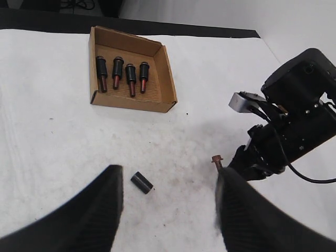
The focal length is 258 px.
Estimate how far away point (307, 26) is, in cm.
75.5
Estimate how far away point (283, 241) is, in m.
0.064
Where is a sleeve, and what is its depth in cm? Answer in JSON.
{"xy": [142, 183], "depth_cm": 39.6}
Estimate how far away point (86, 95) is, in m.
0.452
